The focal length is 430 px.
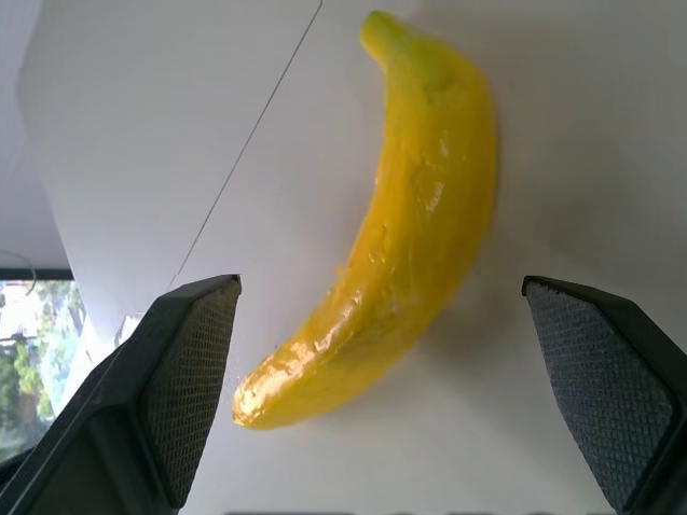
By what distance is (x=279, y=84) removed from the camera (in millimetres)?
188

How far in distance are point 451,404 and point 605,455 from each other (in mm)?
51

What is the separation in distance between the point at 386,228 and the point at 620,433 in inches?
2.43

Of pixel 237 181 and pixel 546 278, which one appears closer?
pixel 546 278

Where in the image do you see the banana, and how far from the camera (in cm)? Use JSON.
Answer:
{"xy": [386, 236], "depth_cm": 10.5}

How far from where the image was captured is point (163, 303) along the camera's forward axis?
75 millimetres

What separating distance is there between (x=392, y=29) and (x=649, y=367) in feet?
0.35

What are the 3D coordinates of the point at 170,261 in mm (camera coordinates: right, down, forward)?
(-102, 2, 251)

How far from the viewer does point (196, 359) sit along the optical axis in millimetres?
74

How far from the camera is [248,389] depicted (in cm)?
14.9

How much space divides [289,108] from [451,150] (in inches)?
4.05

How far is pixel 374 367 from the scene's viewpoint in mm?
122

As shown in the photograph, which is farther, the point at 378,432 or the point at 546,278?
the point at 378,432

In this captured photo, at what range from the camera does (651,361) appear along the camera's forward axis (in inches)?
2.46

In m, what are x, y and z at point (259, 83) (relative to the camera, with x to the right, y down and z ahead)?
(-0.039, -0.081, 0.199)

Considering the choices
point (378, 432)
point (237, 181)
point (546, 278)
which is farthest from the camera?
point (237, 181)

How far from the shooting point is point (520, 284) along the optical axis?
0.357 feet

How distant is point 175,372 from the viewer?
0.216 feet
